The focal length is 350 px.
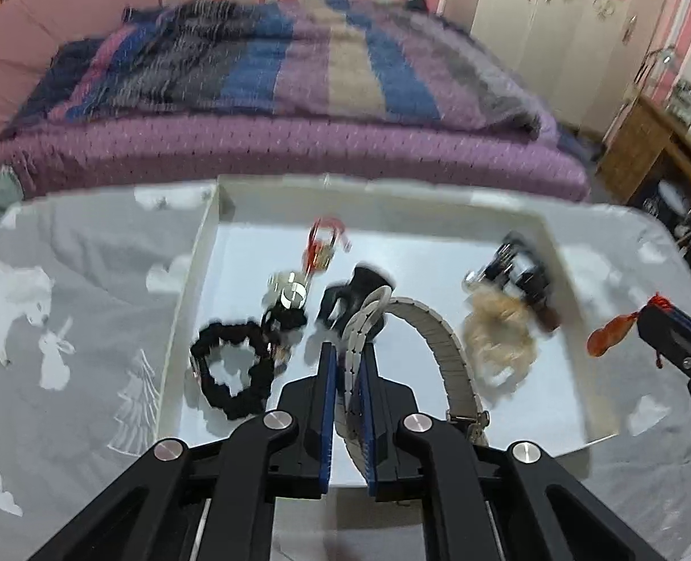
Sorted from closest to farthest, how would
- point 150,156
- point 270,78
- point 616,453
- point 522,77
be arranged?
point 616,453 < point 150,156 < point 270,78 < point 522,77

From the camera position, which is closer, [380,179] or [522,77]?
[380,179]

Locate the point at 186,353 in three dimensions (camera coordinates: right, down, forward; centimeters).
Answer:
(-11.0, 5.1, 22.4)

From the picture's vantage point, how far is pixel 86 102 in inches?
33.89

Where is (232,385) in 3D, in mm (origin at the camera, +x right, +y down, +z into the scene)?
(-79, 74, 231)

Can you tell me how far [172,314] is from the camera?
25.4cm

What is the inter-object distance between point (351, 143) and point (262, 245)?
69.9 cm

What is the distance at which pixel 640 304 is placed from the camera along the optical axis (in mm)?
326

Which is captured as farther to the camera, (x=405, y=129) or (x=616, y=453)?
(x=405, y=129)

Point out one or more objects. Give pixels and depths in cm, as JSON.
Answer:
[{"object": "tray", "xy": [193, 269], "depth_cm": 24.4}]

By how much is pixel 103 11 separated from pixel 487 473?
2.39m

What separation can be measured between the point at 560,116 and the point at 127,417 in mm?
3125

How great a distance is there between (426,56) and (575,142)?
2.328ft

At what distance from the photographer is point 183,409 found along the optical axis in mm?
212

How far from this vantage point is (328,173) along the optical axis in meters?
0.95

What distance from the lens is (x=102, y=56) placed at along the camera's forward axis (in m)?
0.94

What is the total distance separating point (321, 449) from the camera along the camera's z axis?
7.2 centimetres

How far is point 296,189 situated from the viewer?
0.31 m
